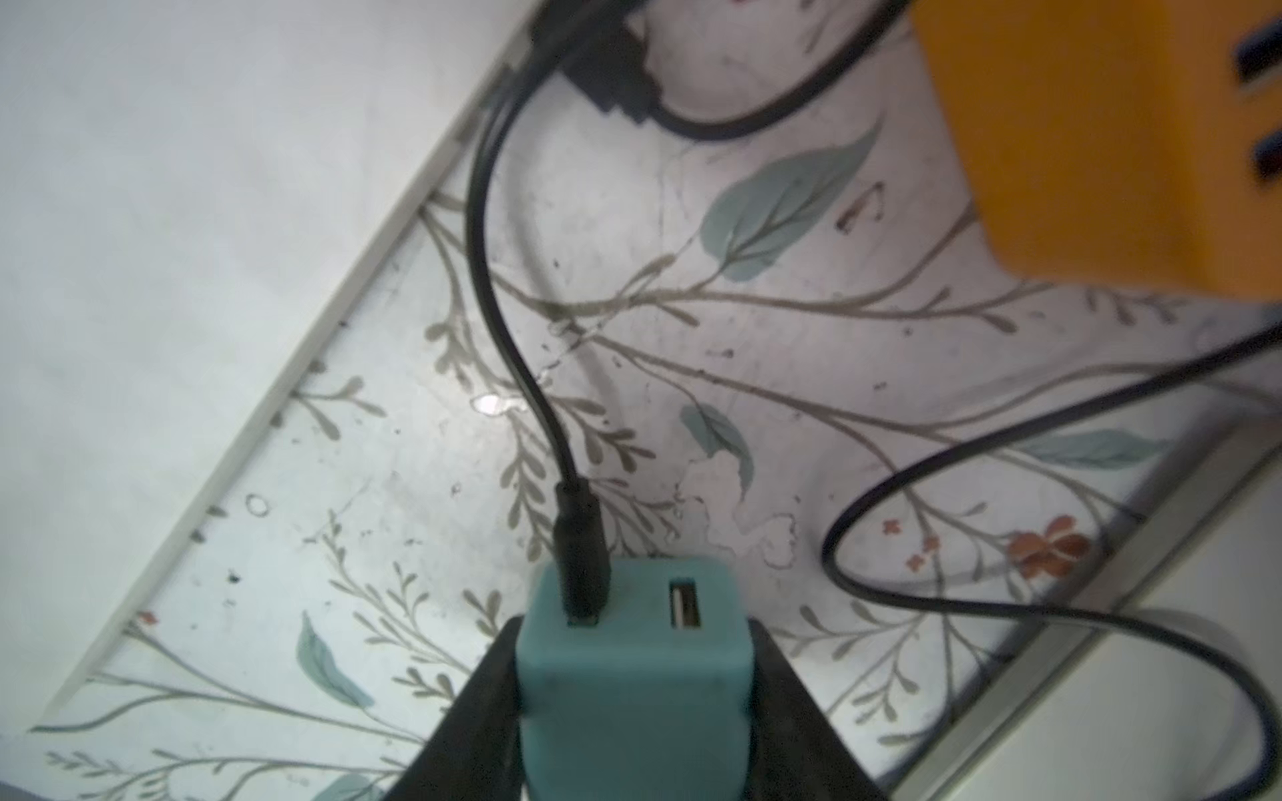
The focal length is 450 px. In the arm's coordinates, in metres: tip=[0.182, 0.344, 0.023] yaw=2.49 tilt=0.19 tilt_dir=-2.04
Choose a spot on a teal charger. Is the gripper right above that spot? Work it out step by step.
Teal charger: pixel (634, 685)
Going straight down, the gripper lands at: (638, 647)
Offset right in the image ~ 0.000 m
Offset up in the image ~ 0.011 m (measured parallel to the ground, though from here the point appears below the landing spot)
Image right, in the arm's axes = (cos(yaw), sin(yaw)) = (cos(2.49), sin(2.49)) = (-0.795, 0.606)
Image up, in the arm's axes = (-sin(yaw), cos(yaw)) = (-0.606, -0.795)
Move = offset right * image right + offset up * image up = 0.000 * (-0.795, 0.606) + 0.011 * (-0.606, -0.795) = (-0.007, -0.009) m
Target = tip + move = (0.182, 0.344) + (-0.007, -0.009) = (0.175, 0.335) m
Length of the move = sqrt((-0.007)**2 + (-0.009)**2) = 0.011 m
Lined up (within 0.02 m)? 0.011 < 0.02, so yes
